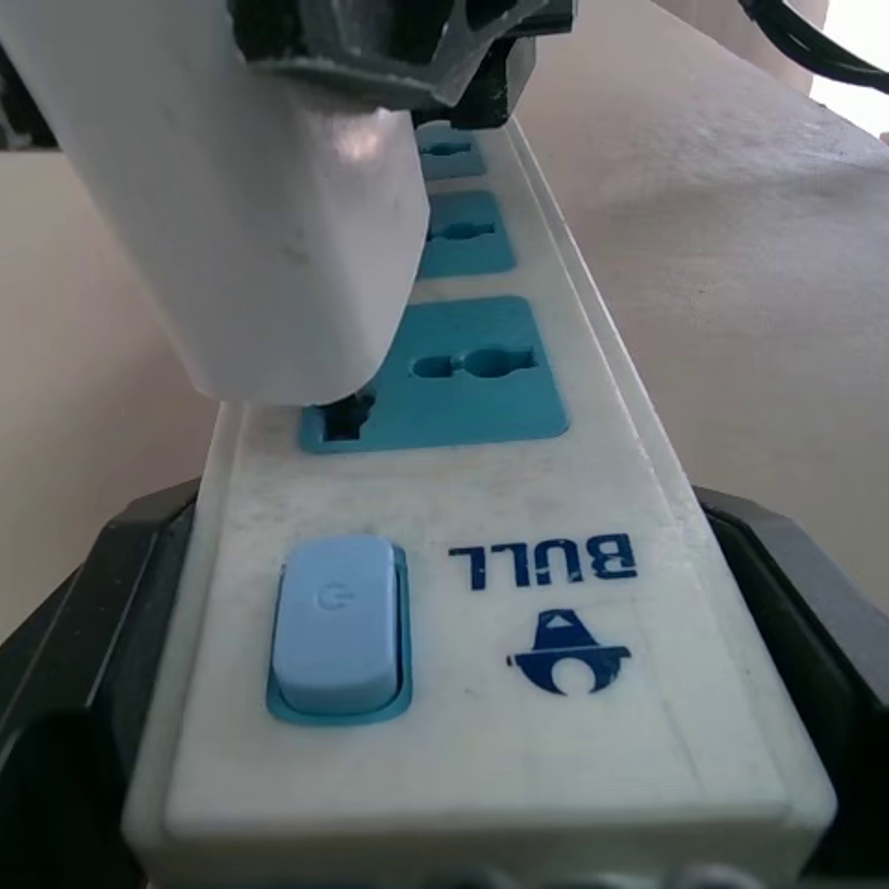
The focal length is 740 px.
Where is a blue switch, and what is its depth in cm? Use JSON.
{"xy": [343, 638], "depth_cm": 6.3}
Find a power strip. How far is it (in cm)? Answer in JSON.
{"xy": [528, 769], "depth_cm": 5.8}
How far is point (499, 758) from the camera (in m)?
0.06
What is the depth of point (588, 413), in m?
0.09
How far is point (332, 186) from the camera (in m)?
0.06
